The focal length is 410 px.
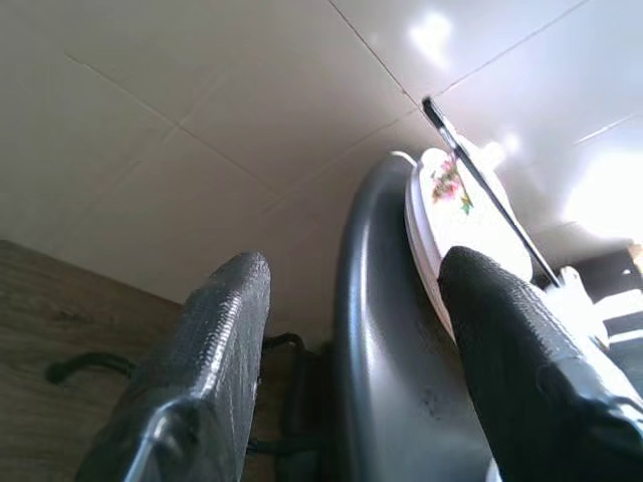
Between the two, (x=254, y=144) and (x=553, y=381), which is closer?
(x=553, y=381)

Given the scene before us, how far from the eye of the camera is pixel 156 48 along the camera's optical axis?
0.433 meters

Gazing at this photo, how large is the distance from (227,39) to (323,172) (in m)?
0.225

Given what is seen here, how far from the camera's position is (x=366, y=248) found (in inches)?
11.52

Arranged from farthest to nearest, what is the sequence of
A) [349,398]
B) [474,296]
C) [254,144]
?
[254,144], [349,398], [474,296]

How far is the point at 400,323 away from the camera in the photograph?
0.283m

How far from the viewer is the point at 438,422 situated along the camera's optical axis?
26.5 centimetres

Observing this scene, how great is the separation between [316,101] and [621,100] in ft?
1.247

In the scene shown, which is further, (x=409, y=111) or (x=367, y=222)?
(x=409, y=111)

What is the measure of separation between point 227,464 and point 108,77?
505 mm

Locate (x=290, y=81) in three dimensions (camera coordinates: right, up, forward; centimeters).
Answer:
(-3.5, 17.9, 46.9)

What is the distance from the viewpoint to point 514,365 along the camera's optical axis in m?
0.067

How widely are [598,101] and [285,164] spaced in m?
0.409

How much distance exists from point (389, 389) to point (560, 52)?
425 mm

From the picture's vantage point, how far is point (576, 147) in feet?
1.840

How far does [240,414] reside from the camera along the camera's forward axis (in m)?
0.068

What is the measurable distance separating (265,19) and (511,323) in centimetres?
42.9

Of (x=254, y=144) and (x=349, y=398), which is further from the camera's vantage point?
(x=254, y=144)

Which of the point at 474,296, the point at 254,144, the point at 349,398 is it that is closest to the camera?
the point at 474,296

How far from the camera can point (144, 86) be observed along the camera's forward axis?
0.469 metres

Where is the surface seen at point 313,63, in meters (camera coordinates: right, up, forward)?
(-0.008, 0.193, 0.453)

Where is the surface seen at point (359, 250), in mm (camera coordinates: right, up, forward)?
(27, -11, 288)

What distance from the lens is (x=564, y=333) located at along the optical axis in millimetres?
64
